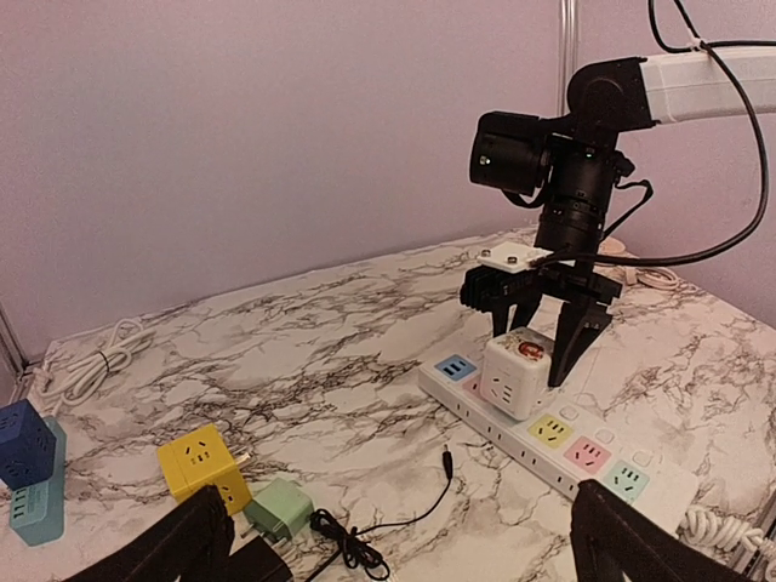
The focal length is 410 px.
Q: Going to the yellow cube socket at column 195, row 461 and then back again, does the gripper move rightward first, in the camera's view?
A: no
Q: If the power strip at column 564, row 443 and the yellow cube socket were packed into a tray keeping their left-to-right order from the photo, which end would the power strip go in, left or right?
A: right
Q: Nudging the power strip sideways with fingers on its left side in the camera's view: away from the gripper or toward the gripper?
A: away from the gripper
